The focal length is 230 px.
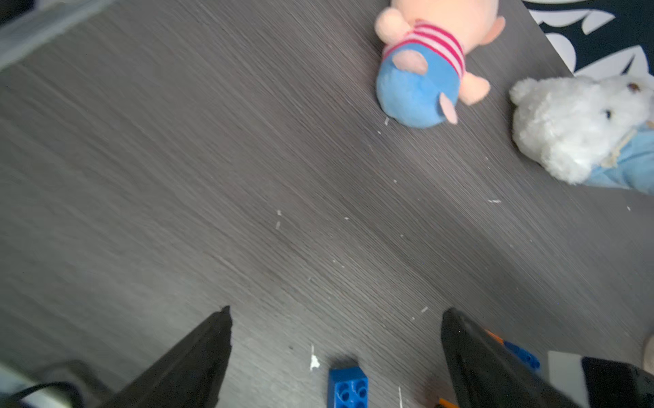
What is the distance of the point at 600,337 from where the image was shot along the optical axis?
1.135 ft

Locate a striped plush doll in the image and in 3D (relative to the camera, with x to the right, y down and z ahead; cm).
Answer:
(424, 64), at (7.9, -10.6, 19.4)

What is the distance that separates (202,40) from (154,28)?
0.126 ft

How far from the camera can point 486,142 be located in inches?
12.75

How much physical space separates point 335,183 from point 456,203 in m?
0.163

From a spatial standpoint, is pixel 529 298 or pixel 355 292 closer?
pixel 355 292

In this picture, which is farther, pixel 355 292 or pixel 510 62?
pixel 510 62

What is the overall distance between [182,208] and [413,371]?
10.51 inches

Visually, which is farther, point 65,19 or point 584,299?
point 584,299

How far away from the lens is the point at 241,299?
0.194 metres

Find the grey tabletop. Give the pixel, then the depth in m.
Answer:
(176,176), 0.192 m

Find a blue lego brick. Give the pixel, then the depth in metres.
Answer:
(348, 387), 0.195 metres

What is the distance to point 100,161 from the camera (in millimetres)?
177

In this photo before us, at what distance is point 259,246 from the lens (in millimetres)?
204

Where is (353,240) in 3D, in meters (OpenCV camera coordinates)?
(0.023, 0.041, 0.235)

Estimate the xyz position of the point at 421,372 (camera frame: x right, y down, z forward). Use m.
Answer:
(0.095, 0.172, 0.239)

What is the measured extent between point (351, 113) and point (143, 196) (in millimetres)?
207

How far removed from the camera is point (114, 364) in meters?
0.162

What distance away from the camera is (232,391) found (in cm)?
18.2

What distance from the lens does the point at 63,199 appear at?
0.547 ft
